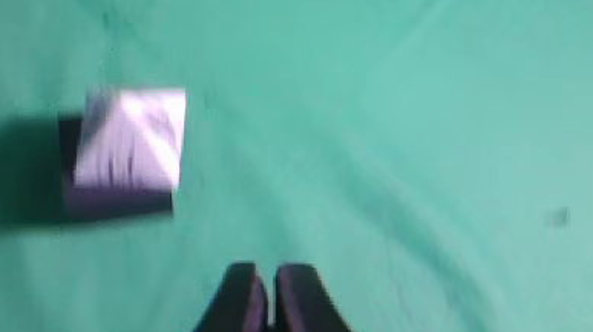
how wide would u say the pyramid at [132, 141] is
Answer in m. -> 0.056
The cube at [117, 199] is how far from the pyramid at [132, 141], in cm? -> 4.6
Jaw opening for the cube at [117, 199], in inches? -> 2.7
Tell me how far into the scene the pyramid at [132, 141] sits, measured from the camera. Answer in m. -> 0.416
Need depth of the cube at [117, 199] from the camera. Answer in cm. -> 44.2
